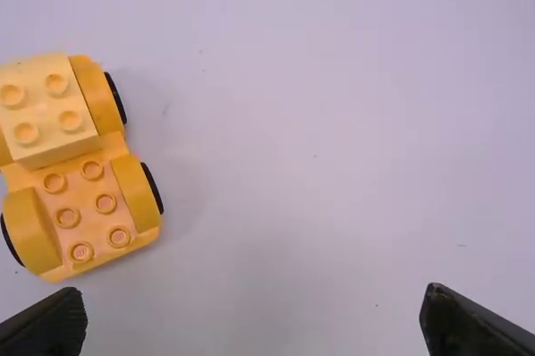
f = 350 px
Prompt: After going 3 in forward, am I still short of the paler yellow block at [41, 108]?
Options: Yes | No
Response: No

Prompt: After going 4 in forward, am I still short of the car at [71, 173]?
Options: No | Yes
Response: No

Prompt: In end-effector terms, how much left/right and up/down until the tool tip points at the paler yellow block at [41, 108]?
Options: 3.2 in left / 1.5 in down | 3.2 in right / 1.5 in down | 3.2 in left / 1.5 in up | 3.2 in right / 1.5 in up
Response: 3.2 in left / 1.5 in up

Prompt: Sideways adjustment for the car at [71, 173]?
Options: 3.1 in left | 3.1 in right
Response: 3.1 in left

